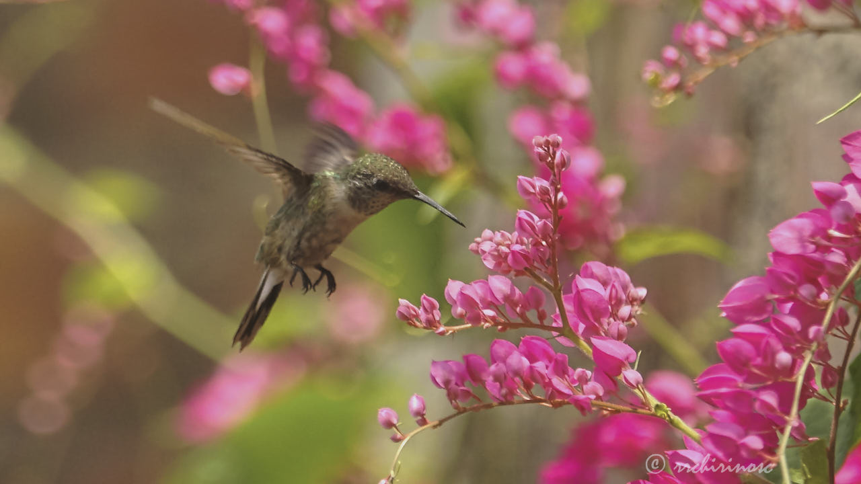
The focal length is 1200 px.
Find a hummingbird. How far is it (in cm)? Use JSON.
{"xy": [310, 207], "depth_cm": 34.9}
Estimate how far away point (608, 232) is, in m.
0.380
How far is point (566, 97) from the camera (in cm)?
40.4
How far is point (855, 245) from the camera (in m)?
0.237
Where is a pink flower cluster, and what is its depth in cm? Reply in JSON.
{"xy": [517, 308], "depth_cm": 25.7}
